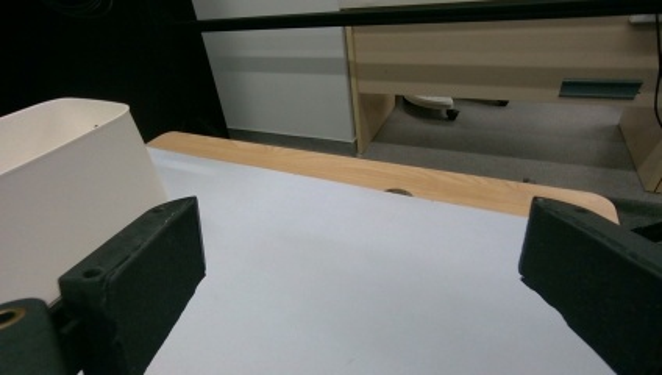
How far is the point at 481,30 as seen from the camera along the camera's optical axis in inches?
46.71

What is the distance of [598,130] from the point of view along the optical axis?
1.605 meters

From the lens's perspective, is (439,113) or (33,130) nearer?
(33,130)

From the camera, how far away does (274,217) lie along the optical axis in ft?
1.406

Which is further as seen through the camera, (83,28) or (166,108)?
(166,108)

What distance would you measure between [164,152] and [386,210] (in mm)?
435

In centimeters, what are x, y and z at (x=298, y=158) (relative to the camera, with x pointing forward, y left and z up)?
(57.9, 5.3, 4.8)

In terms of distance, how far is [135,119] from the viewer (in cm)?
132.3

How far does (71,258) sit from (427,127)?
1.734 meters

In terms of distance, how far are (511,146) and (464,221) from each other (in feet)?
4.655

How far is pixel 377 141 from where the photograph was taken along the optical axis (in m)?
1.788

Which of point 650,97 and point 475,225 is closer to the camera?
point 475,225

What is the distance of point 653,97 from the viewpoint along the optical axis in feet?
3.572

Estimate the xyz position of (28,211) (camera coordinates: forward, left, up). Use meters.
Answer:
(0.315, 0.282, -0.023)

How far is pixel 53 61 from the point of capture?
1.043 meters

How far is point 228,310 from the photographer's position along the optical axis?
0.326 metres

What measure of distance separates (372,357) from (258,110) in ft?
5.457

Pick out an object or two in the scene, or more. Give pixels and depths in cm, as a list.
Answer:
- bin (63, 180): 33.5 cm
